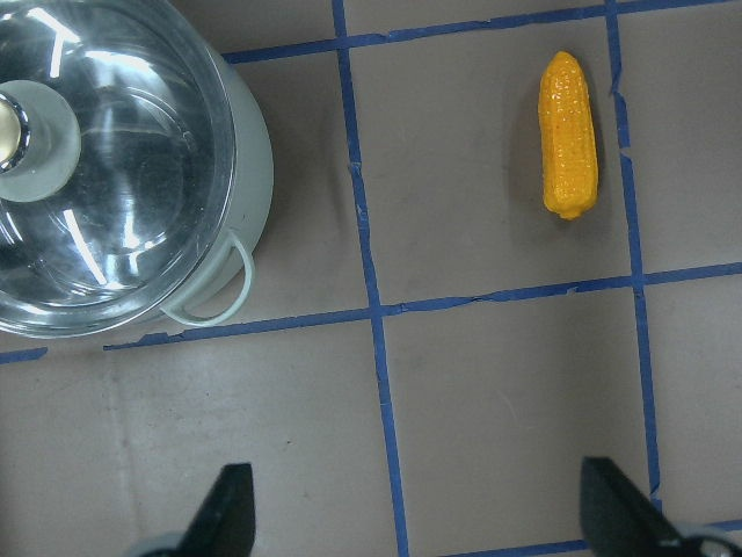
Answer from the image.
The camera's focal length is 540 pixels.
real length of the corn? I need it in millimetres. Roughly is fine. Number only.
139
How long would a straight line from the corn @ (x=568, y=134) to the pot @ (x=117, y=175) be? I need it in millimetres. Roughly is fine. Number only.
345
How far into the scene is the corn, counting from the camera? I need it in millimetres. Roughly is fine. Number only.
438
